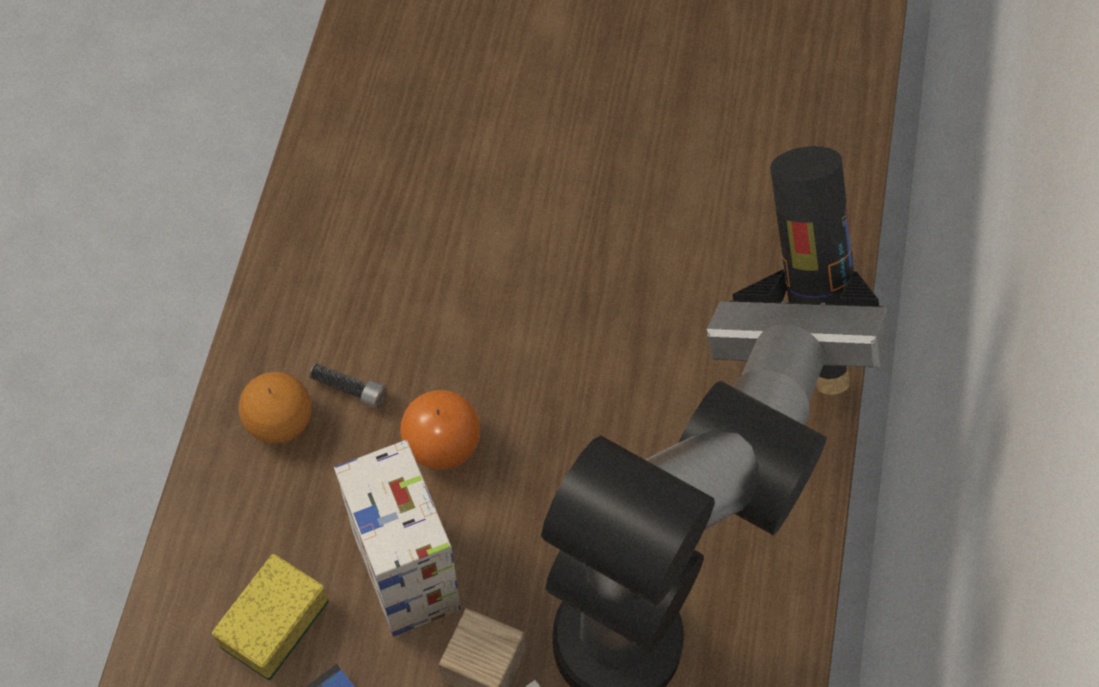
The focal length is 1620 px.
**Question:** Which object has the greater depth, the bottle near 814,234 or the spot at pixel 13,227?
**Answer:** spot at pixel 13,227

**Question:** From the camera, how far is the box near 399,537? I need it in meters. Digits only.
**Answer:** 1.28

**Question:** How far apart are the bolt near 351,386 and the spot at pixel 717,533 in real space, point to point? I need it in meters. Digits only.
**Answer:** 0.36

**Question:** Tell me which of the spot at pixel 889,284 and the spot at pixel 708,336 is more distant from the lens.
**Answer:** spot at pixel 889,284

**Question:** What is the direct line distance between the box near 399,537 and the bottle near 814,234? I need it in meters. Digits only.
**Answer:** 0.43

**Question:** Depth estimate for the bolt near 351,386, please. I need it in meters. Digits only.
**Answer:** 1.50

